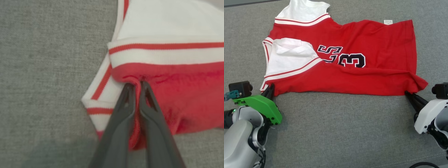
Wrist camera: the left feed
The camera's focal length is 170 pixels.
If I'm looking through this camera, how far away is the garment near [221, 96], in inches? The garment near [221, 96] is at a depth of 3.7 inches.
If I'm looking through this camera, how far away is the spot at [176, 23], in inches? The spot at [176, 23] is at a depth of 4.4 inches.
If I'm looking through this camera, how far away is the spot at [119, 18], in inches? The spot at [119, 18] is at a depth of 4.5 inches.
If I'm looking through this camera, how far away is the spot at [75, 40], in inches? The spot at [75, 40] is at a depth of 4.1 inches.
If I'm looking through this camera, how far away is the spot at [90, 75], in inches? The spot at [90, 75] is at a depth of 3.9 inches.
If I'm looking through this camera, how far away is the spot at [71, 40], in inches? The spot at [71, 40] is at a depth of 4.1 inches.
